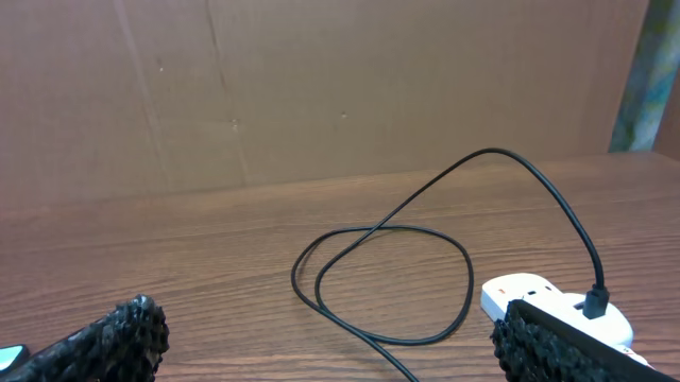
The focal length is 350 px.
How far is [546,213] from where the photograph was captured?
1.496 ft

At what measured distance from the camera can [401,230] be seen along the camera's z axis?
456 millimetres

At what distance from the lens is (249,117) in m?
0.594

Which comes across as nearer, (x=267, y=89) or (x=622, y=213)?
(x=622, y=213)

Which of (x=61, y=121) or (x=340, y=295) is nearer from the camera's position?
(x=340, y=295)

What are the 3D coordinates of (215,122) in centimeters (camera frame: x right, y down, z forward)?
(-21.2, -11.6, 59.8)

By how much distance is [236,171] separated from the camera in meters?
0.634

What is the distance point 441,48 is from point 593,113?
0.295 m

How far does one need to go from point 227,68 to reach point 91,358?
0.562 metres

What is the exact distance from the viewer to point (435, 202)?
1.689 ft

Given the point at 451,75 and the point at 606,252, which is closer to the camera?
the point at 606,252

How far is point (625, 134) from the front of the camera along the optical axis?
0.608m

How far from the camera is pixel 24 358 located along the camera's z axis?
1.054 ft

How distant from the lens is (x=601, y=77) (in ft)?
1.859

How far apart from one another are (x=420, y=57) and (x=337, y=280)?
1.253 ft

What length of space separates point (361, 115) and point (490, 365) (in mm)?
425

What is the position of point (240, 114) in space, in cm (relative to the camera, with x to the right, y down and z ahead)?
(-16.5, -12.9, 59.2)
